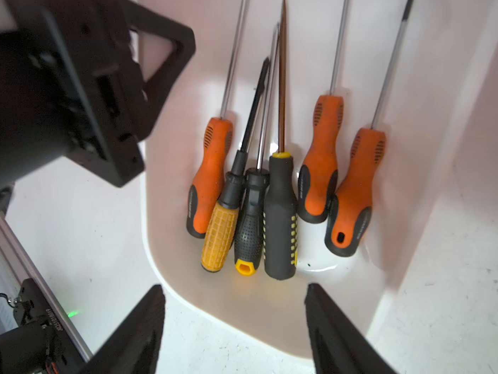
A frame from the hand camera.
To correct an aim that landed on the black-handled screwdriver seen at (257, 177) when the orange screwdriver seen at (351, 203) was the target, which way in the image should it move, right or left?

right

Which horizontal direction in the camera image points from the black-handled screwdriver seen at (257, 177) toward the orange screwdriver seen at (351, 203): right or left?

right

